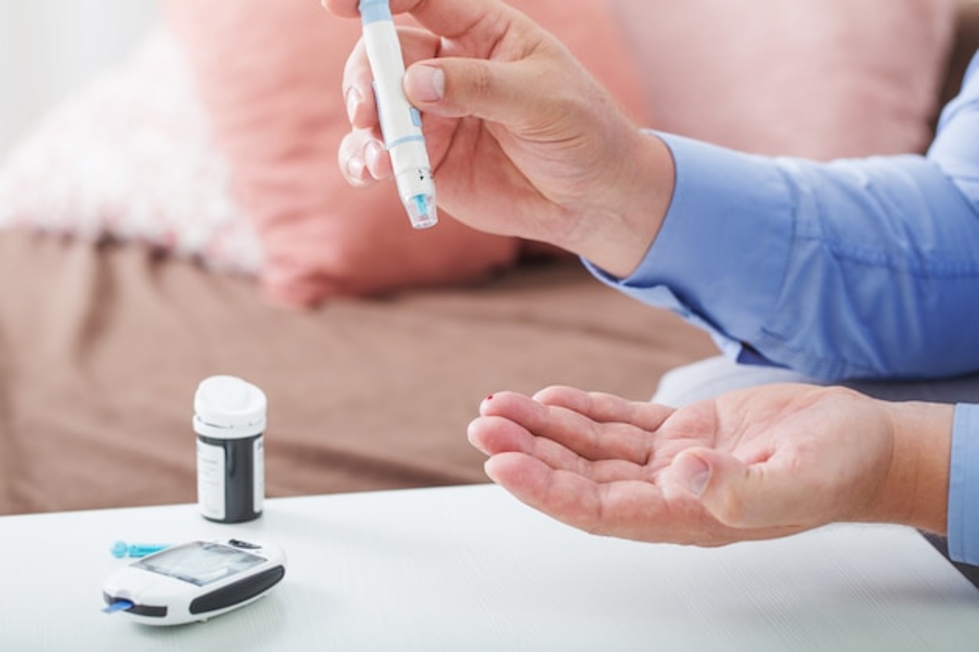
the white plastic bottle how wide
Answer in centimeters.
Around 3.0 cm, I'd say.

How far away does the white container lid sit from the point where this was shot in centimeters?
Its depth is about 83.9 cm.

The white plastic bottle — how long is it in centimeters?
Around 6.5 cm, longest side.

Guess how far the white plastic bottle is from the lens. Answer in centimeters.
The white plastic bottle sits about 83.2 cm away.

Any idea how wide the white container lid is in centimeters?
Something like 3.2 cm.

